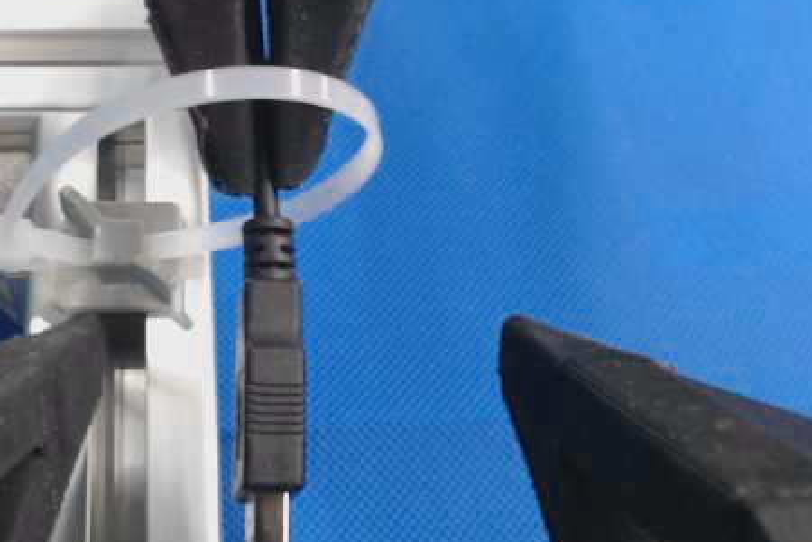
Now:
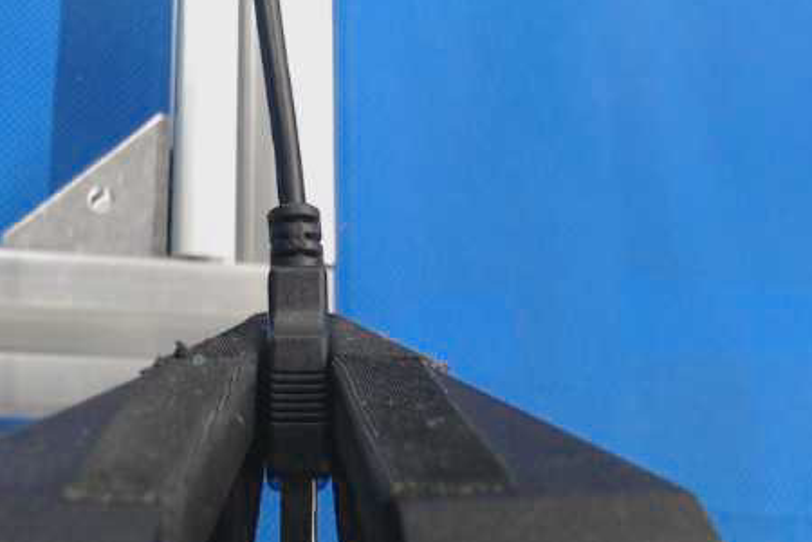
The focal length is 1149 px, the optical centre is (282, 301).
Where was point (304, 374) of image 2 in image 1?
moved
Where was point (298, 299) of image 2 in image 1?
moved
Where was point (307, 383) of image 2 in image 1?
moved
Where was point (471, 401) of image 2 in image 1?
on the gripper
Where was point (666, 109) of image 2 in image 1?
out of view
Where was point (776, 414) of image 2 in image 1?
out of view
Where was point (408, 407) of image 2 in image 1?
on the gripper
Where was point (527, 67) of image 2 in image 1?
out of view
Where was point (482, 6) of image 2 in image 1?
out of view
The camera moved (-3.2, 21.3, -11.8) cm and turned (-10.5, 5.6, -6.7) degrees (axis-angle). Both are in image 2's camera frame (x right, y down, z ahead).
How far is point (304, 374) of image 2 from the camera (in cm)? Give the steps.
In image 1: it moved, so can't triangulate
Depth by eye ≈ 13.9 cm
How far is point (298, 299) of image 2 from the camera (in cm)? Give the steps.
In image 1: it moved, so can't triangulate
Depth by eye ≈ 14.7 cm
